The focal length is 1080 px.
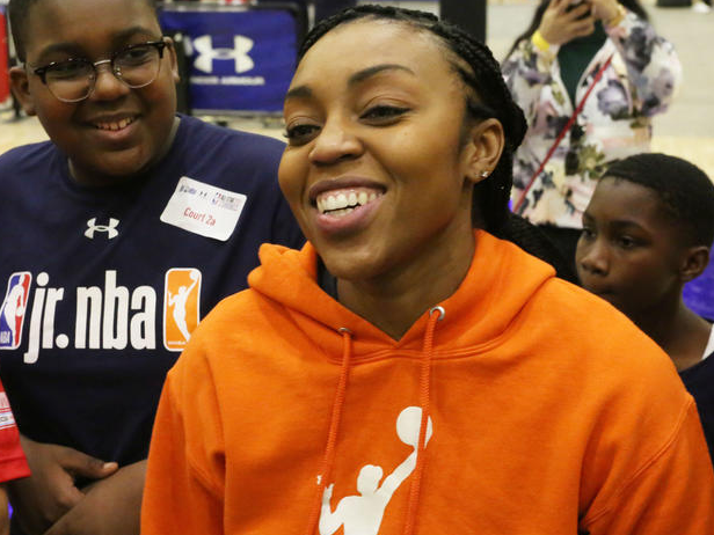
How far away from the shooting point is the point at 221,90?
9.81 metres

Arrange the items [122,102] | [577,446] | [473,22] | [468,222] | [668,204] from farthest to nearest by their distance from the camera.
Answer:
1. [473,22]
2. [668,204]
3. [122,102]
4. [468,222]
5. [577,446]

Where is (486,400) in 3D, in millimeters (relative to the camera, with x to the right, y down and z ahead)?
(159, 163, 1315)

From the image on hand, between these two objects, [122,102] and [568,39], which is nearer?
[122,102]

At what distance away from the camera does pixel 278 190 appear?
1.87 metres

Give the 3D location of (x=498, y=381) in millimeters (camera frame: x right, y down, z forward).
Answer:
(175, 141, 1318)

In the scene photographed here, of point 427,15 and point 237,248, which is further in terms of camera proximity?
point 237,248

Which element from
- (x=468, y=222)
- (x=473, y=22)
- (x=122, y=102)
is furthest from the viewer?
(x=473, y=22)

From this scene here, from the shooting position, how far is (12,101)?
11.4 metres

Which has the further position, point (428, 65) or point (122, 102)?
point (122, 102)

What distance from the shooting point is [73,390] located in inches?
72.3

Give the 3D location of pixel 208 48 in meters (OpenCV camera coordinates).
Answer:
(-1.33, -1.96, 9.79)

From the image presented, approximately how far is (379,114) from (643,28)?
2785 mm

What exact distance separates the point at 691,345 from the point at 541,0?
6.58 ft

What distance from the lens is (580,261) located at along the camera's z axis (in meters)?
2.77

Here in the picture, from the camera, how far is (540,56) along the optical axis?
12.3 ft

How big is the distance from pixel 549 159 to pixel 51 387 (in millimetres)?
2315

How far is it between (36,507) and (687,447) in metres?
1.09

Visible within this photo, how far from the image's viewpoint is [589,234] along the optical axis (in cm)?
285

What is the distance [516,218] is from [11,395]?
0.93m

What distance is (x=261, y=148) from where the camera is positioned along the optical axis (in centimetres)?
192

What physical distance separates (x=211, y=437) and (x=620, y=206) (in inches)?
65.4

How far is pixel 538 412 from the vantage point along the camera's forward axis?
1.28m
